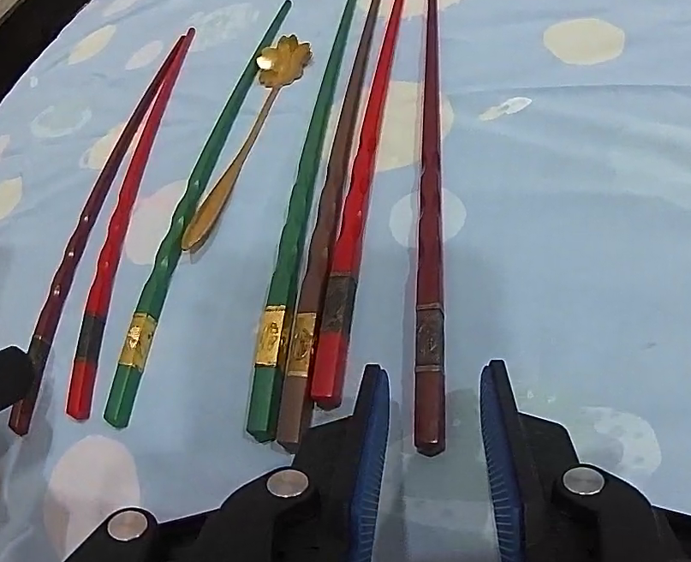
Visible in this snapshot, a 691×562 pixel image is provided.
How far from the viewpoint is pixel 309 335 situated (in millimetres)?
152

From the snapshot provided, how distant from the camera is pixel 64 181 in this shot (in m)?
0.253

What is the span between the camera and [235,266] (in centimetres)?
18.1

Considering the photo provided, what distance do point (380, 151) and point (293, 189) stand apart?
0.114 feet

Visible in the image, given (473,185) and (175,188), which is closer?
(473,185)

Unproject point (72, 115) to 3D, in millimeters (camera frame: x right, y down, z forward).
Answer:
(-176, -99, 292)

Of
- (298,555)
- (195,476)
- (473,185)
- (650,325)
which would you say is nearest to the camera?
(298,555)

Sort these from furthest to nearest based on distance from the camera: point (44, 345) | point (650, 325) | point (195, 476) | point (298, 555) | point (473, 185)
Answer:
point (44, 345) > point (473, 185) > point (195, 476) > point (650, 325) > point (298, 555)

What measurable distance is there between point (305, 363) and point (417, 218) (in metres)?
0.059

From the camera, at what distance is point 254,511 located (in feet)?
0.242

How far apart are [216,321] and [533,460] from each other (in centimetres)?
11.7

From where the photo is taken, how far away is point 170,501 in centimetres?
14.3

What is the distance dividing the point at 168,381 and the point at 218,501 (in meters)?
0.045

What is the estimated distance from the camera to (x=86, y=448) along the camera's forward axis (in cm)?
16.2

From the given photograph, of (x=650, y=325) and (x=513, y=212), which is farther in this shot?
(x=513, y=212)

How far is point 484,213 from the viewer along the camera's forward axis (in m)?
0.161

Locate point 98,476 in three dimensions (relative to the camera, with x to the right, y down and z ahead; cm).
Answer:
(-8.4, 6.5, 15.5)

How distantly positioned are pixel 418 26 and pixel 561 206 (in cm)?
12.6

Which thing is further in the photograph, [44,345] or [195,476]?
[44,345]

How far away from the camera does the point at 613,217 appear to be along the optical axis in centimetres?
14.5

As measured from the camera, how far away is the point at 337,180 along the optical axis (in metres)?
0.185

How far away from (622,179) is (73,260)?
219 mm

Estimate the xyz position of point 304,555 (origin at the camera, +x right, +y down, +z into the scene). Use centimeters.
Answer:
(-0.7, 3.9, 6.9)
